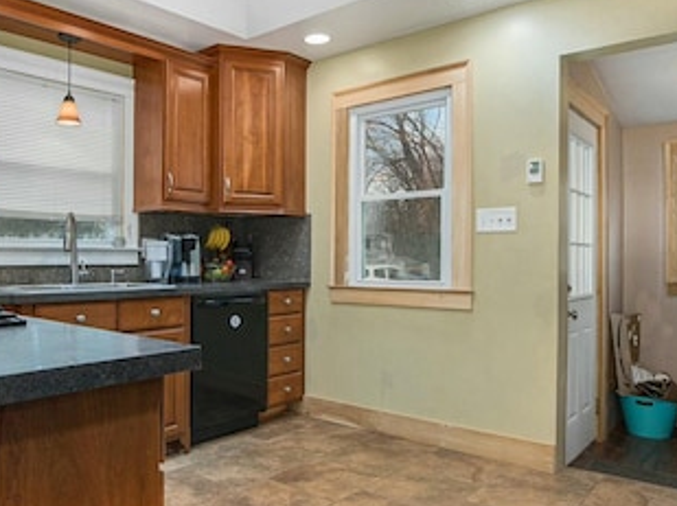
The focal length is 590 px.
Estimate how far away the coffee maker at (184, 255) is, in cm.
388.5
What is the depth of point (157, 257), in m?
3.79
